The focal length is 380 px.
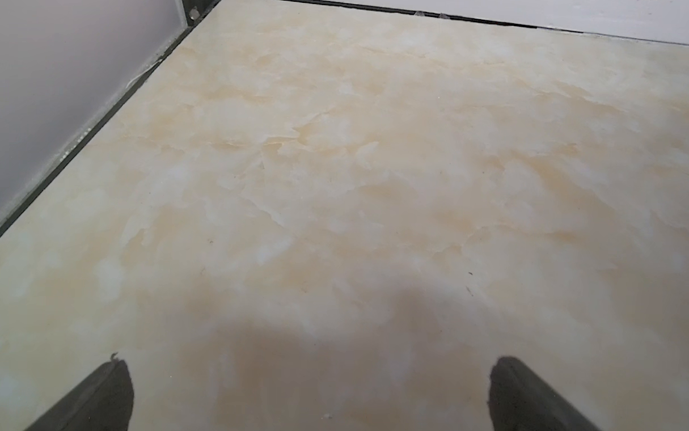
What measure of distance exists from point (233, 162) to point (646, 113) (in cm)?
31.4

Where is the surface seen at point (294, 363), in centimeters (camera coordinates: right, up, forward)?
(-2.4, -6.2, 18.0)

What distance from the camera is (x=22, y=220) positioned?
206 mm

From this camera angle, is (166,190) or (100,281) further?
(166,190)

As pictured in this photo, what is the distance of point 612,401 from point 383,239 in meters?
0.116

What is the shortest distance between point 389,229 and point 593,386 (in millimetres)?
110

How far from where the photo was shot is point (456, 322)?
0.652 ft

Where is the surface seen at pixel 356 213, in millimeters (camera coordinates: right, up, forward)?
(6, 2, 230)

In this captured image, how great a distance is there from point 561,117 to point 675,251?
4.31 inches

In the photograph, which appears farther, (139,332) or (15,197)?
(15,197)

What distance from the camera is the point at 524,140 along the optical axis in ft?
0.915

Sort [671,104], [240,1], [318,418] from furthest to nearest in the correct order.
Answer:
[240,1], [671,104], [318,418]

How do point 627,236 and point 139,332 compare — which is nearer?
point 139,332

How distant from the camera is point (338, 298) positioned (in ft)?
0.653

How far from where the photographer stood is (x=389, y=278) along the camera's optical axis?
0.682ft

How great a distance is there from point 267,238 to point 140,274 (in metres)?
0.069

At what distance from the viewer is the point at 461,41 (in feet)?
1.165

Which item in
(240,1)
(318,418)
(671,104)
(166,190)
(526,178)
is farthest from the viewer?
(240,1)

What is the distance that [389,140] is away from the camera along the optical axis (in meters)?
0.268

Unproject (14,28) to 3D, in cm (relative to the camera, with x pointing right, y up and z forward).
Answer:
(-24.2, 12.8, 24.1)

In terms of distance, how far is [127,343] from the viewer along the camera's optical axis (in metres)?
0.177

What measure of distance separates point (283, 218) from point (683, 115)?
1.030 ft

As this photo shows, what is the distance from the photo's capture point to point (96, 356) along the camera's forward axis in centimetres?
17.2
